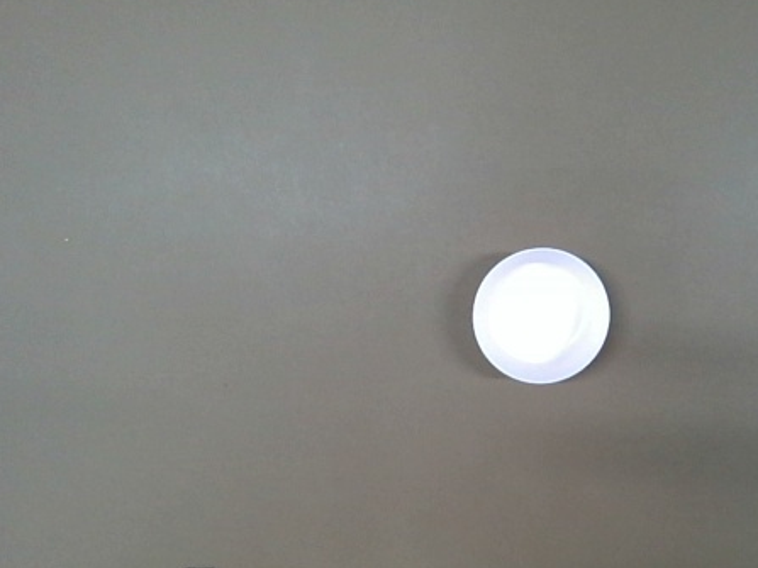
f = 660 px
The span of the white bowl at (540, 302) from edge to edge is 124 mm.
The distance between the lens and the white bowl at (540, 302) is 617 mm.
